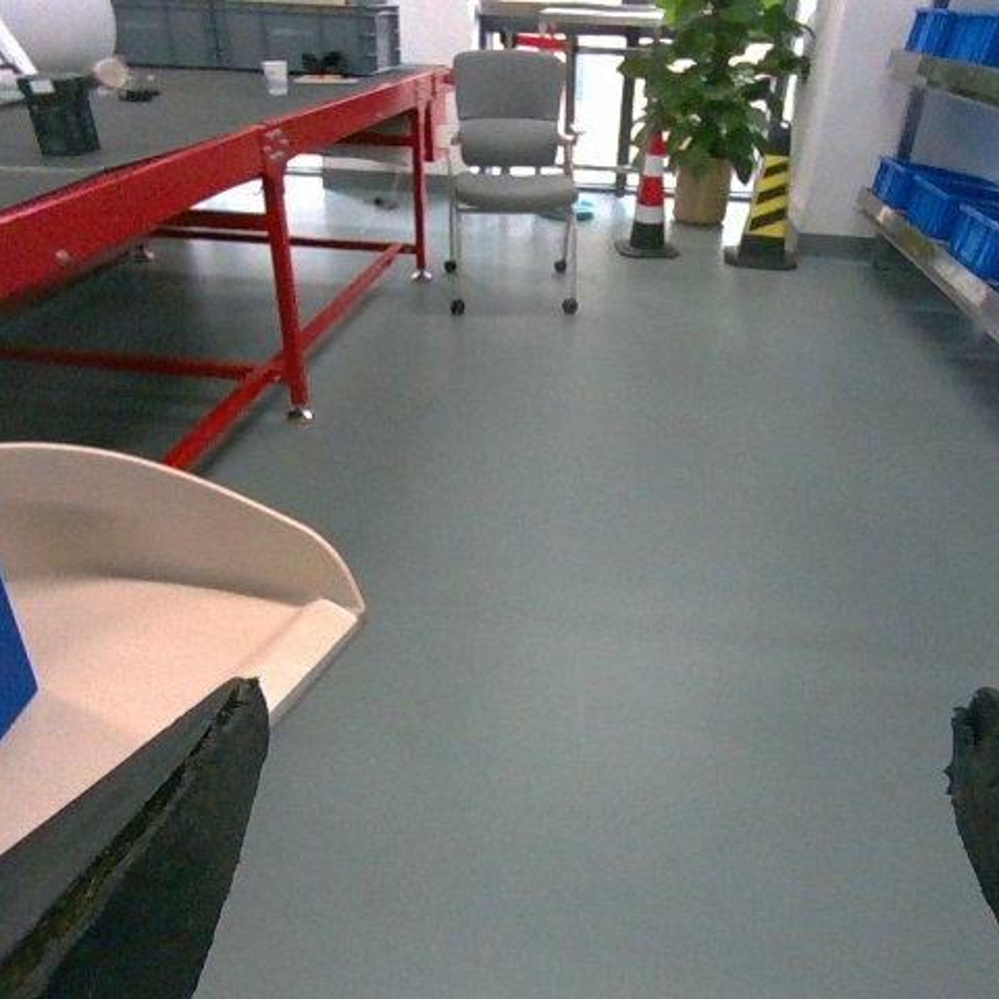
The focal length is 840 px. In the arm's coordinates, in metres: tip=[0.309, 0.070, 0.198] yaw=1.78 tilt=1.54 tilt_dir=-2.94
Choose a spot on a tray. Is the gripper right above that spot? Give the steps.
Tray: at (165, 604)
Spot straight below the gripper: below the image
Offset right in the image ≈ -0.152 m
Offset up in the image ≈ 0.181 m
Image right, in the arm's axes = (cos(yaw), sin(yaw)) = (cos(1.78), sin(1.78)) = (-0.208, 0.978)
Image up, in the arm's axes = (-sin(yaw), cos(yaw)) = (-0.978, -0.208)
Move = offset right · image right + offset up · image up = -0.152 · (-0.208, 0.978) + 0.181 · (-0.978, -0.208) = (-0.145, -0.186) m
Goal = tip + move = (0.309, 0.070) + (-0.145, -0.186) = (0.164, -0.116) m
Distance to move = √((-0.145)² + (-0.186)²) = 0.236 m
Lined up (within 0.02 m)? 0.236 ≥ 0.02, so no
